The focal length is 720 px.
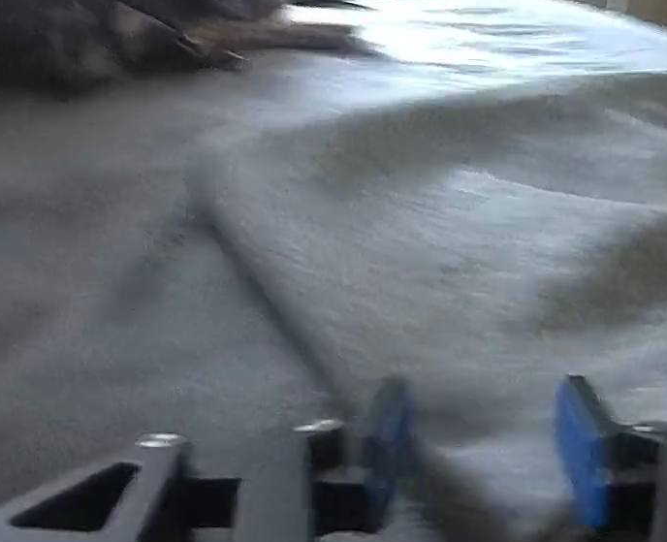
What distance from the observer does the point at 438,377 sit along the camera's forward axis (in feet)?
0.551

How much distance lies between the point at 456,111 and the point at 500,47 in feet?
1.314

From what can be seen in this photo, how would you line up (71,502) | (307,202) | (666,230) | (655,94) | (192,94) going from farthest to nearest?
1. (192,94)
2. (655,94)
3. (307,202)
4. (666,230)
5. (71,502)

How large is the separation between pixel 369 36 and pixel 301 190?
0.448 m

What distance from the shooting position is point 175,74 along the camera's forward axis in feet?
1.595

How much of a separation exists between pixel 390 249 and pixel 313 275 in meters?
0.025

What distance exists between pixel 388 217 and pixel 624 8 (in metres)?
1.874

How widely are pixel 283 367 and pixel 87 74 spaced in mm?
333

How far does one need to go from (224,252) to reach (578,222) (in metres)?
0.126

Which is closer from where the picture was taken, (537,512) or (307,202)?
(537,512)

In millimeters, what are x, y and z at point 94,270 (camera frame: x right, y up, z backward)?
(-84, -1, -245)

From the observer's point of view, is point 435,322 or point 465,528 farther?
point 435,322

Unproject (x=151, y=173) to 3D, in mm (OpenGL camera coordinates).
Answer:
(-84, 43, -322)

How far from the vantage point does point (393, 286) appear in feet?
0.668

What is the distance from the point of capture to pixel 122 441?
174 mm

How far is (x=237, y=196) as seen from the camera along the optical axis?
0.850ft

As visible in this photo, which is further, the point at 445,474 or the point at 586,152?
the point at 586,152

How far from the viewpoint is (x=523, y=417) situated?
155 mm

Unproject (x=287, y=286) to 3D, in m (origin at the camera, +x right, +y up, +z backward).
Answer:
(-0.014, -0.005, -0.216)

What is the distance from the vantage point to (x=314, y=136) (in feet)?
0.930

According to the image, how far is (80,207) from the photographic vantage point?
28.6 centimetres

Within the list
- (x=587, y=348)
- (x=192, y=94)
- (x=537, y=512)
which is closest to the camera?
(x=537, y=512)

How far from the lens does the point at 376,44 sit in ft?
2.098
